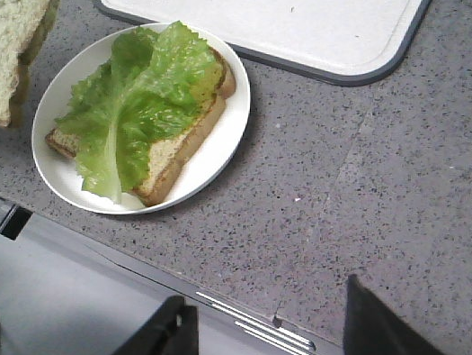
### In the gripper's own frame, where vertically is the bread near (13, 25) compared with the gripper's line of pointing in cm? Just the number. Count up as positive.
+7.7

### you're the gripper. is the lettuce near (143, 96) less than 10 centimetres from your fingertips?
no

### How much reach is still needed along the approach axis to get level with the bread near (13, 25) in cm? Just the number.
20.5

